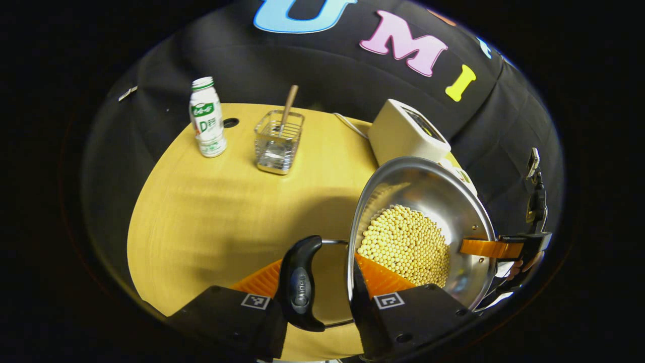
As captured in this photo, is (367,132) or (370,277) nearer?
(370,277)

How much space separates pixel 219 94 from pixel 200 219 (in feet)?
1.657

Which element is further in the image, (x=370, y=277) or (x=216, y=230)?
(x=216, y=230)

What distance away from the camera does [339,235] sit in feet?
0.876

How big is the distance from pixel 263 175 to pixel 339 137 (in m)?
0.257

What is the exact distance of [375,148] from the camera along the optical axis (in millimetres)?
427

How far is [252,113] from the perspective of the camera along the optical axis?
0.433 m

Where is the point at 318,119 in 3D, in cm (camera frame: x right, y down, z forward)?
(-1.5, -24.7, 48.8)

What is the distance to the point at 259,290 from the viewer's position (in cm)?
7.1

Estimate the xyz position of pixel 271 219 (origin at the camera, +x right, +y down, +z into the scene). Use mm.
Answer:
(-86, 64, 254)

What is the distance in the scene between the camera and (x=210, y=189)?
0.824 ft

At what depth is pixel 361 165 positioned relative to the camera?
398 millimetres

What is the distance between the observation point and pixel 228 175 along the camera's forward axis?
0.281 m

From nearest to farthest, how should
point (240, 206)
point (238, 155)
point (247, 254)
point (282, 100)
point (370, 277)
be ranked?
point (370, 277), point (247, 254), point (240, 206), point (238, 155), point (282, 100)

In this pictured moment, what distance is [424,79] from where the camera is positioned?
435mm

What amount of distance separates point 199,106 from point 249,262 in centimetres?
30.5

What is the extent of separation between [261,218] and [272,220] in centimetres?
1.9
